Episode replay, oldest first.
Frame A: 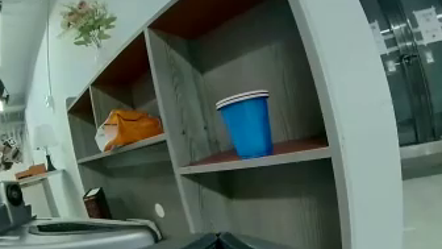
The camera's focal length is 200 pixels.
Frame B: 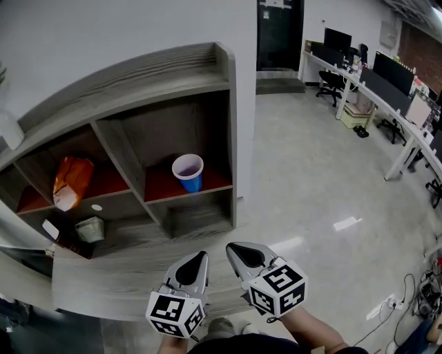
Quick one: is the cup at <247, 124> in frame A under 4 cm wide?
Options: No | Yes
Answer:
No
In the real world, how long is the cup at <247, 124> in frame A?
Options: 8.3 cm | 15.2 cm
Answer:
8.3 cm
